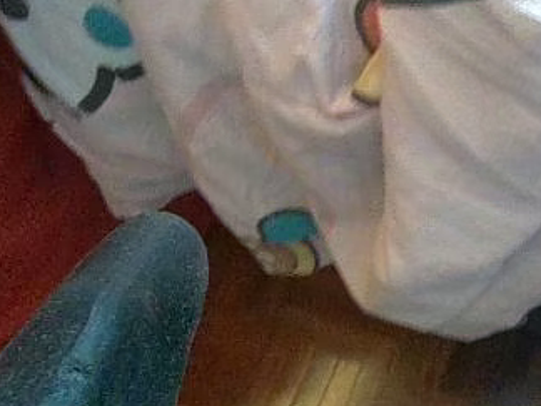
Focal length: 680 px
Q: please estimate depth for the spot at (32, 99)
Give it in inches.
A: The spot at (32, 99) sits about 18.1 in away.
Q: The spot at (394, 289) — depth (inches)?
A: 12.9 in.
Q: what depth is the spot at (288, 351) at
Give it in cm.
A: Depth: 68.1 cm.
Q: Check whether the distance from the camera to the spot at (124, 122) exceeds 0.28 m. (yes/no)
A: Yes.
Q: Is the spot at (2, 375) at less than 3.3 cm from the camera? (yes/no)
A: No.
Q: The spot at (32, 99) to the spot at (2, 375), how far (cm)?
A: About 42.1 cm.
